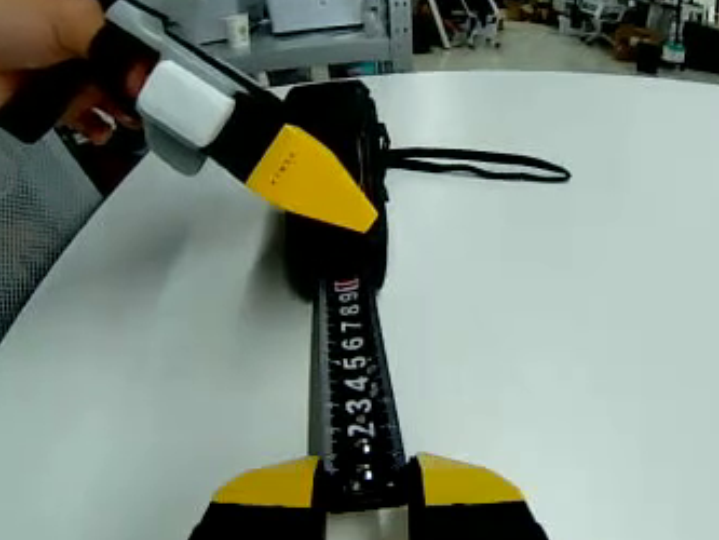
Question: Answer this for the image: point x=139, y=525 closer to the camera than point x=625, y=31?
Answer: yes

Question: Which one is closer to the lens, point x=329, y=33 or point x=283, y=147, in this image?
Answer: In the depth comparison of point x=329, y=33 and point x=283, y=147, the closer one is point x=283, y=147.

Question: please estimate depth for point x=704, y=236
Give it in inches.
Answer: From the viewpoint of this photo, point x=704, y=236 is 9 inches away.

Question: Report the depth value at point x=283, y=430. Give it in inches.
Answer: The scene depth at point x=283, y=430 is 6 inches.

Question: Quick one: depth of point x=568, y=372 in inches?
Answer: Relative to the camera, point x=568, y=372 sits at a depth of 6 inches.

